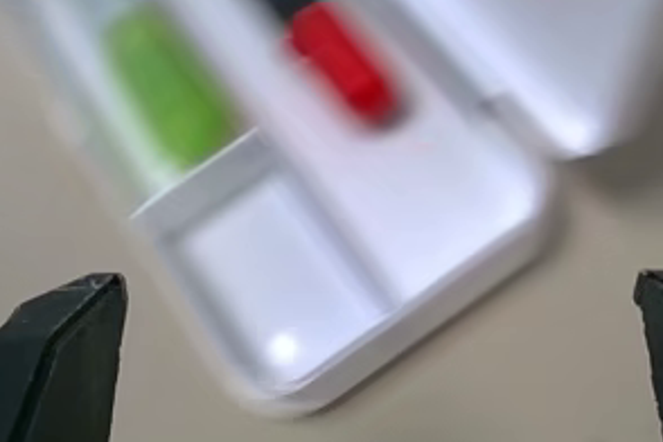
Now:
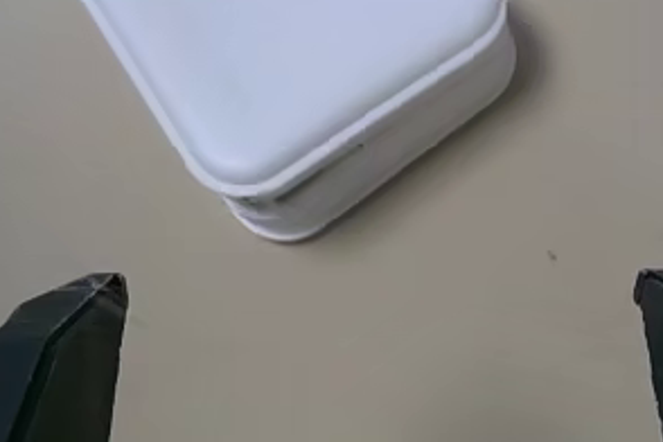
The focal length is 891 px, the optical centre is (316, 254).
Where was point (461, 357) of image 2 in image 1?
out of view
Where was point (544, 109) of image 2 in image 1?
[586, 256]
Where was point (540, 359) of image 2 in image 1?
out of view
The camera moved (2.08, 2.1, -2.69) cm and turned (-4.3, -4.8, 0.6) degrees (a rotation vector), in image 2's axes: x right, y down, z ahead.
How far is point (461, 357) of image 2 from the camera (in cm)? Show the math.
Match in image 1: out of view, so can't triangulate
Depth by eye: about 20.5 cm
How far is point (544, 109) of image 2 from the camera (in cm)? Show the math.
Match in image 1: (586, 256)
Lens distortion: small
With the camera's turn undone = (586, 256) rotated by (4.3, 4.8, -0.6) degrees = (670, 185)
Disparity in x = 670 - 544 = 126 px
Pixels from centre = 670 - 316 = 354 px
Depth = (focal length * move right - pixels from centre * move ahead) / disparity = (891 * 2.08 - 354 * (-2.69)) / 126 = (1853.28 - (-952.26)) / 126 = 2805.54 / 126 = 22.3 cm
